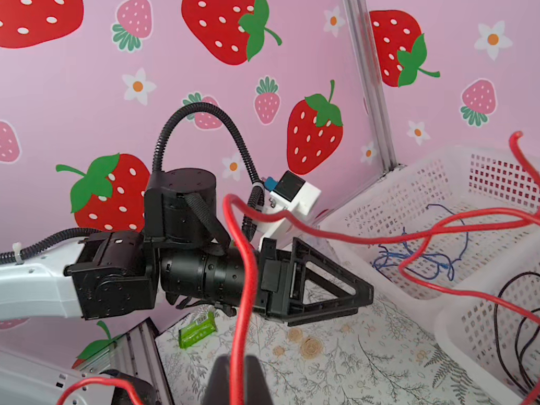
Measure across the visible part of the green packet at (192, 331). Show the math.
Real span ≈ 7.9 cm
Edge pixels: (178, 339), (214, 319)
Span in pixels = sqrt((214 - 178)^2 + (339 - 319)^2) = 41 px
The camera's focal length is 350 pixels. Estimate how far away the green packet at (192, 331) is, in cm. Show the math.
Distance from the camera = focal length * real span / span in pixels = 350 * 7.9 / 41 = 67.4 cm
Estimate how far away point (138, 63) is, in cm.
66.2
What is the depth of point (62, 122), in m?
0.633
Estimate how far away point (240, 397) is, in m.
0.077
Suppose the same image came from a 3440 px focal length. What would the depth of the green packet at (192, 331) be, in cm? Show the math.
Distance from the camera = focal length * real span / span in pixels = 3440 * 7.9 / 41 = 662.8 cm
